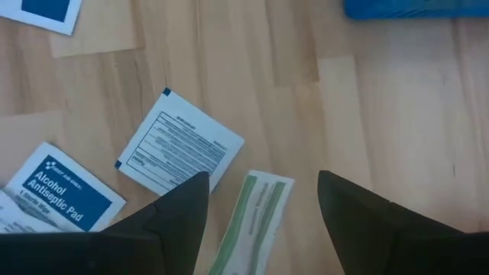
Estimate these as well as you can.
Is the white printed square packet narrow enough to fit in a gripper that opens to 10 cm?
yes

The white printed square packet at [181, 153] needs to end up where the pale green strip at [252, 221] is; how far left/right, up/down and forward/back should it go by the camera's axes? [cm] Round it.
4 cm right / 4 cm down / 1 cm forward

